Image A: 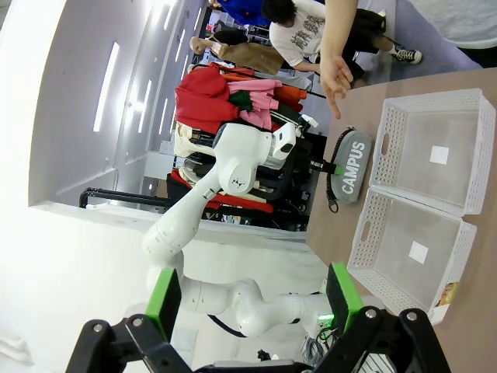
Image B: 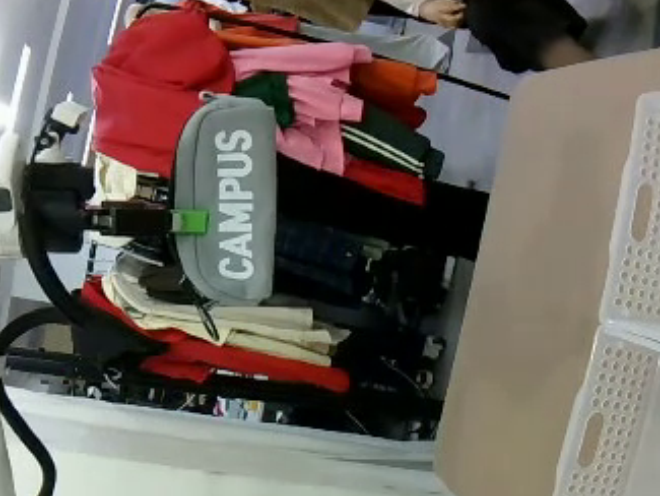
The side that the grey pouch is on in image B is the left.
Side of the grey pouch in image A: right.
